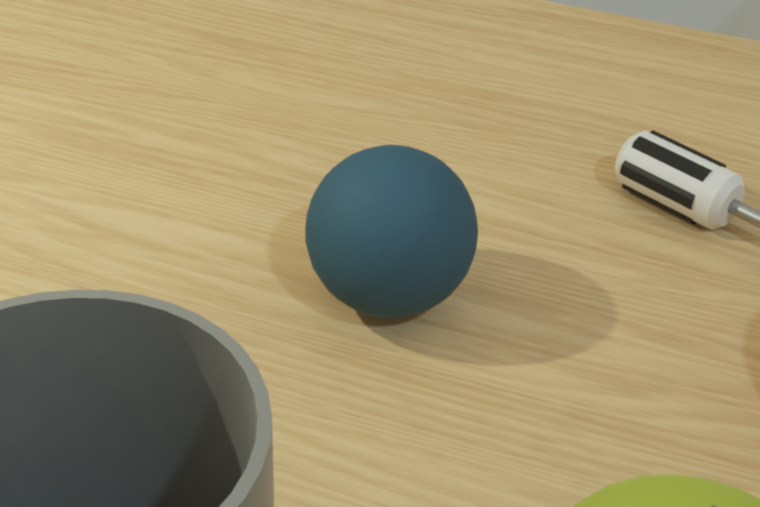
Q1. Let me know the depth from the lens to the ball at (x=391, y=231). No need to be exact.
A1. approx. 0.42 metres

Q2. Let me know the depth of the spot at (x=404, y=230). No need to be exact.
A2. approx. 0.42 metres

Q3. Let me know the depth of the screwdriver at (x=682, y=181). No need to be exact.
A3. approx. 0.49 metres

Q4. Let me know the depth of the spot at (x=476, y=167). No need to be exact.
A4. approx. 0.53 metres

